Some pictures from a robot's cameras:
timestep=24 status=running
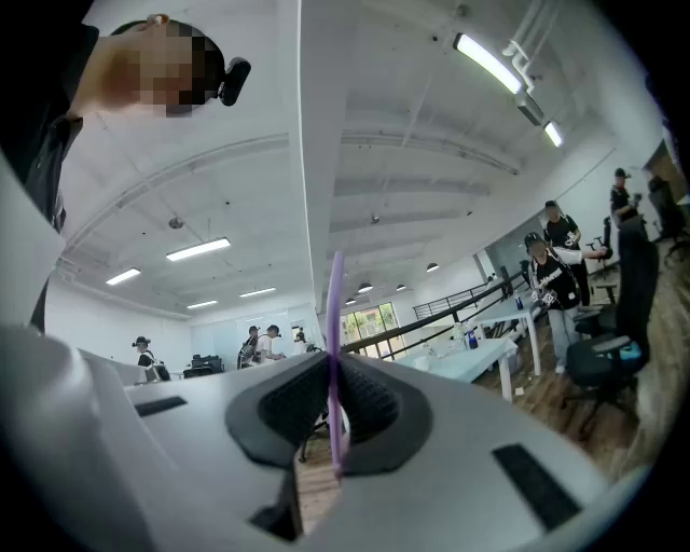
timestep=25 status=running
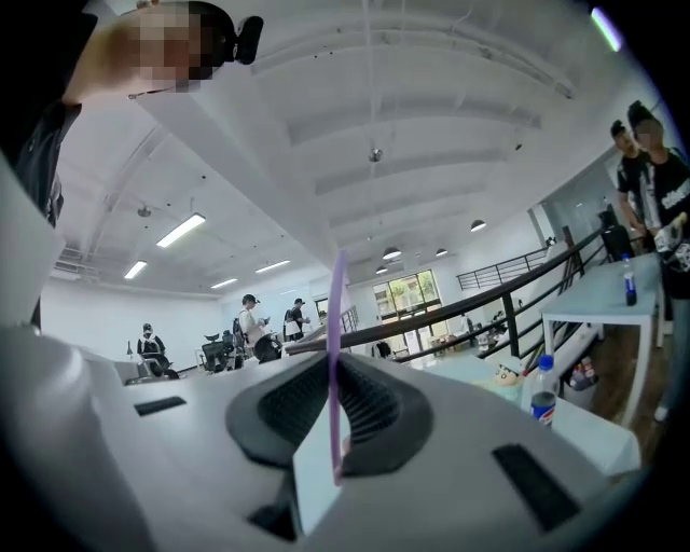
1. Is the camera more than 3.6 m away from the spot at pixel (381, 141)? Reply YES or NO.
NO
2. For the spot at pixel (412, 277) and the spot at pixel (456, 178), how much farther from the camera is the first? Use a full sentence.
Measured from the camera, the spot at pixel (412, 277) sits behind the spot at pixel (456, 178) by 3.14 m.
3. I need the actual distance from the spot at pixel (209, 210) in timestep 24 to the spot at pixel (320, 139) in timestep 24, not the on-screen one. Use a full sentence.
The distance separating the spot at pixel (209, 210) in timestep 24 and the spot at pixel (320, 139) in timestep 24 is roughly 2.75 m.
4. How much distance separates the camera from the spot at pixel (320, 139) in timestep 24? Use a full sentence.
The spot at pixel (320, 139) in timestep 24 has a depth from the camera of 0.75 m.
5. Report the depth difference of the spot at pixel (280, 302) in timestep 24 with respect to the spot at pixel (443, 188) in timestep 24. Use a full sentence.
Measured from the camera, the spot at pixel (280, 302) in timestep 24 sits behind the spot at pixel (443, 188) in timestep 24 by 2.59 m.
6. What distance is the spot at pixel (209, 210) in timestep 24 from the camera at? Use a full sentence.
Seen from the camera, the spot at pixel (209, 210) in timestep 24 lies at a depth of 2.36 m.
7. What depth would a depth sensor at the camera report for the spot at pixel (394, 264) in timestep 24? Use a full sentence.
The spot at pixel (394, 264) in timestep 24 lies at roughly 7.47 m from the camera.
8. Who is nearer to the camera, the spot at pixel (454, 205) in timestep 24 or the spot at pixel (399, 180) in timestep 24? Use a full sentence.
Looking at the spot at pixel (454, 205) in timestep 24 and the spot at pixel (399, 180) in timestep 24, the camera sits closer to the spot at pixel (399, 180) in timestep 24.
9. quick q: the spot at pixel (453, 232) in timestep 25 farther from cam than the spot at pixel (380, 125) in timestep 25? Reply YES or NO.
YES
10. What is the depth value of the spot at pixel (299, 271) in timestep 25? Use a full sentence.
Seen from the camera, the spot at pixel (299, 271) in timestep 25 lies at a depth of 5.81 m.
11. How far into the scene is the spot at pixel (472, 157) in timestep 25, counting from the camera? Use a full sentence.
The camera depth at the spot at pixel (472, 157) in timestep 25 is 2.78 m.
